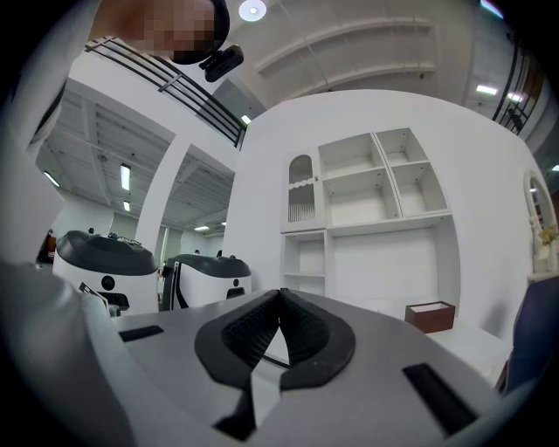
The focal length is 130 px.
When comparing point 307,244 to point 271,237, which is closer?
point 307,244

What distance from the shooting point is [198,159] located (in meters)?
1.547

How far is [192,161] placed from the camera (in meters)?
1.777

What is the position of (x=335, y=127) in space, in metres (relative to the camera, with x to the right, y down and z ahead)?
(0.560, -0.979, 1.110)

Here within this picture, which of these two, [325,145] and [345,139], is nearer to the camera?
[345,139]

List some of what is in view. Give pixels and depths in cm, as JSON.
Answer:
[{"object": "hutch shelves", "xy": [366, 205], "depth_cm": 82.1}]

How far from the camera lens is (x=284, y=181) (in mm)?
934

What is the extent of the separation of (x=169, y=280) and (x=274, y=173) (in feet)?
4.479

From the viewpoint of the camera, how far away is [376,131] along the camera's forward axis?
2.153 ft

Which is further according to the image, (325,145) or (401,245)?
(325,145)

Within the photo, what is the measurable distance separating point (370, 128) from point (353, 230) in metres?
1.011

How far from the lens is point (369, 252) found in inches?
29.12

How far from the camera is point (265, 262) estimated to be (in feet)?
3.712

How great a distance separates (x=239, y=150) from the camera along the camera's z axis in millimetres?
2059

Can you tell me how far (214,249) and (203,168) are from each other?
450.9cm

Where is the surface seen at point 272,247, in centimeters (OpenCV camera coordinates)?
(-6.6, 20.1, 112.4)

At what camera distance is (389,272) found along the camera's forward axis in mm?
638

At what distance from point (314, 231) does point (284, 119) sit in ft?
5.999
